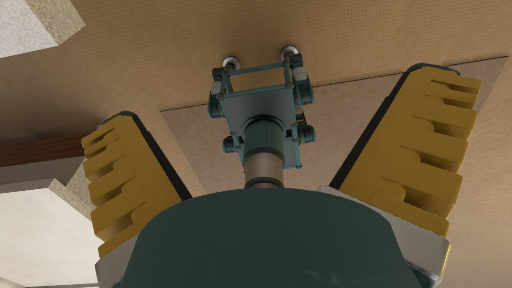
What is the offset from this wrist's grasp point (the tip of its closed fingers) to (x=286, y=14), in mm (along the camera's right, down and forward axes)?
(143, -614, 1110)

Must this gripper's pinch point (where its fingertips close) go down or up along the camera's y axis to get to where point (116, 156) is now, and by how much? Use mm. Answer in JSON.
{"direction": "down", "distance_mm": 17}

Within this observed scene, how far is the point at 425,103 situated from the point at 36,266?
2.686 metres

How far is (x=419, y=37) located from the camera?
1295 millimetres

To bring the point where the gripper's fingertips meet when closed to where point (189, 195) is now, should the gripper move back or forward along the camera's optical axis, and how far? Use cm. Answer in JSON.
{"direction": "back", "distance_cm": 4.3}

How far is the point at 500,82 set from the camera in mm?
1468

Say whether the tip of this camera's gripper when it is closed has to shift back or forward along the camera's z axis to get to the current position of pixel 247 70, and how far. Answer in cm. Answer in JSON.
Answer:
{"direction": "forward", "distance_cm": 96.8}

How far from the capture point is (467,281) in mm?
3807

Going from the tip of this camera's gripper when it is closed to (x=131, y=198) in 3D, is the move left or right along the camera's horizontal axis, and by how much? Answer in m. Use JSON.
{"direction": "left", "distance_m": 0.041}

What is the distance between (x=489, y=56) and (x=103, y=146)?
188.0 cm

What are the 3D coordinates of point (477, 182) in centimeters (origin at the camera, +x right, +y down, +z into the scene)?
(185.6, 32.3, 212.5)

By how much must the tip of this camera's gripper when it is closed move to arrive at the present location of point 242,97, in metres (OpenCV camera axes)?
(-0.056, -0.166, 0.856)

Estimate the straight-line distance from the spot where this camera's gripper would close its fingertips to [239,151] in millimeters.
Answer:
1071

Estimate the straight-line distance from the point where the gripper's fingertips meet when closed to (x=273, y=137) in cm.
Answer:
85.4

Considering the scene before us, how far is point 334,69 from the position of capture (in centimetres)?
142.6

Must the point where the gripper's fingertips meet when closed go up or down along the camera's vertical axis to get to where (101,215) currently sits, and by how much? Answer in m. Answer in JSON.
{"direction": "down", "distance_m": 0.033}

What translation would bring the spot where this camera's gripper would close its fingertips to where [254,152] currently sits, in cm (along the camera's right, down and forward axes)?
(-1.0, 4.3, 79.9)

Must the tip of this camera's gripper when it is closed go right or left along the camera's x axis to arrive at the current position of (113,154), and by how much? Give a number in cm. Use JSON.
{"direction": "left", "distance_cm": 5.5}

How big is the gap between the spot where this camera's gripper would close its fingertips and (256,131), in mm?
873

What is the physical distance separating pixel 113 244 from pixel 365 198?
0.064 m
